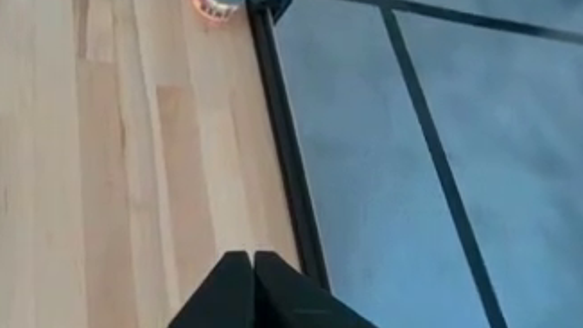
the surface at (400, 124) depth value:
2.22m
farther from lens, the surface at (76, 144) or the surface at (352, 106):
the surface at (352, 106)
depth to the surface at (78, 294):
0.52m
